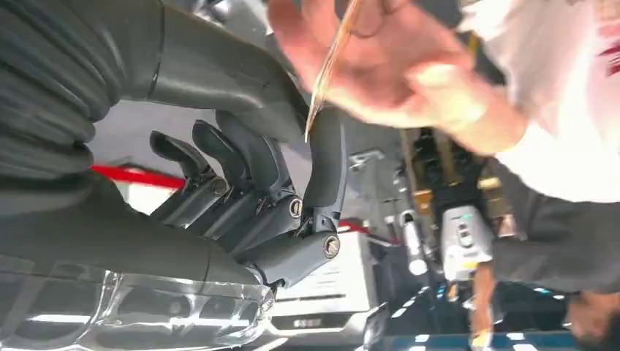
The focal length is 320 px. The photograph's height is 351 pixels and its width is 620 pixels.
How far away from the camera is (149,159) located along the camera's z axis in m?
2.50

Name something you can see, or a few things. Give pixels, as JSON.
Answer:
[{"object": "thin card", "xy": [330, 61]}]
